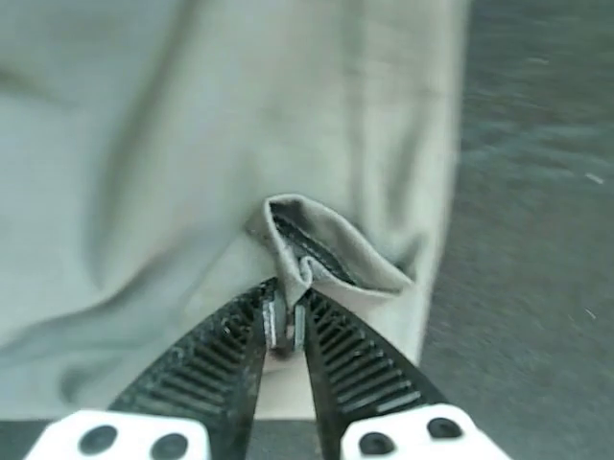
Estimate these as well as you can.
Point (562, 242) is further than the grey shirt seen at (240, 114) by how much?
A) 1.0 inches
B) 0.5 inches

A)

Point (512, 369) is further than point (502, 153) by how much?
A) 0.8 inches
B) 1.5 inches
C) 3.0 inches

B)

What's the z-distance of point (504, 132) from the camera?
A) 5.2 inches
B) 2.4 inches

A)

If I'm looking through this camera, how far away is point (293, 195)?
A) 5.1 inches
B) 8.0 inches

A)

